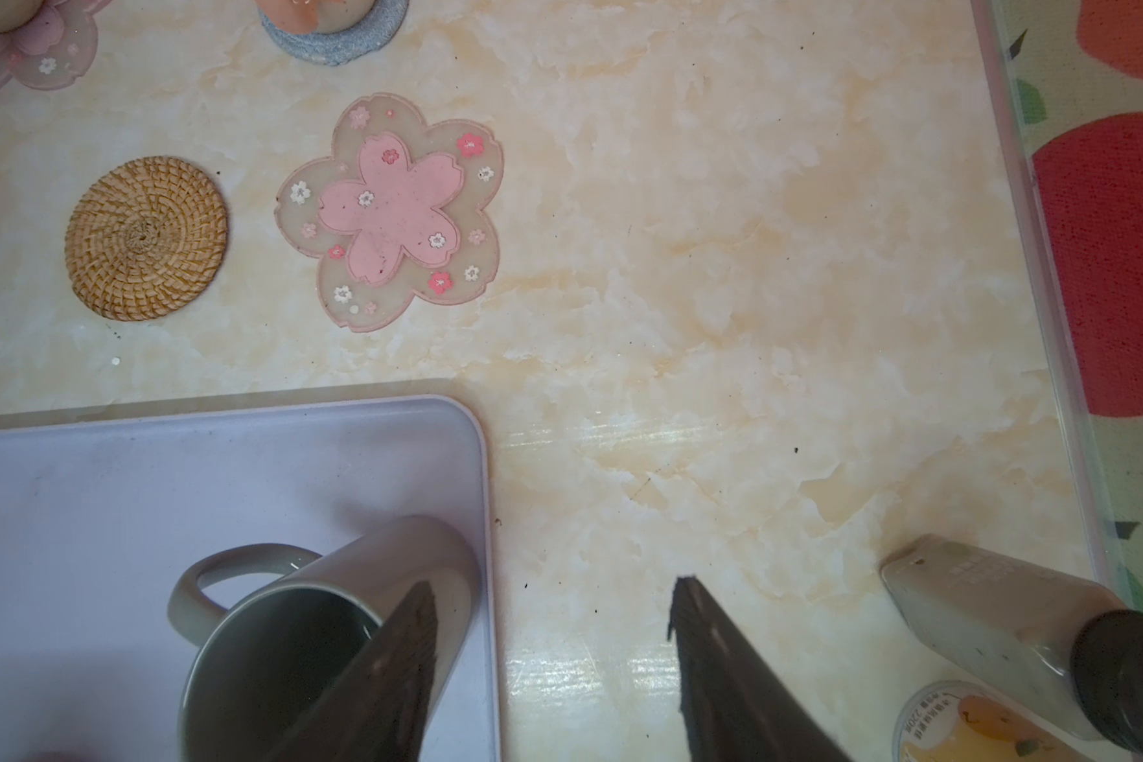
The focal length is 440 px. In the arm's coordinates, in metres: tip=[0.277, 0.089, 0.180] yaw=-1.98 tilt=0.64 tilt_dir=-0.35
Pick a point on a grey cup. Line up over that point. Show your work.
Grey cup: pixel (302, 644)
Spot straight below the gripper: (563, 499)
Error right in the image ≈ -0.119 m
Error up in the image ≈ -0.053 m
Image right, in the arm's axes = (cos(yaw), sin(yaw)) = (cos(-1.98), sin(-1.98)) = (-0.398, -0.917)
Image up, in the arm's axes = (-sin(yaw), cos(yaw)) = (0.917, -0.398)
Move = error right × image right + error up × image up = -0.119 × (-0.398, -0.917) + (-0.053) × (0.917, -0.398) = (-0.001, 0.130) m
Goal = tip + move = (0.277, 0.089) + (-0.001, 0.130) = (0.276, 0.219) m
Length of the move = √((-0.001)² + 0.130²) = 0.130 m
Lined up before moving (within 0.02 m)? 0.130 ≥ 0.02, so no
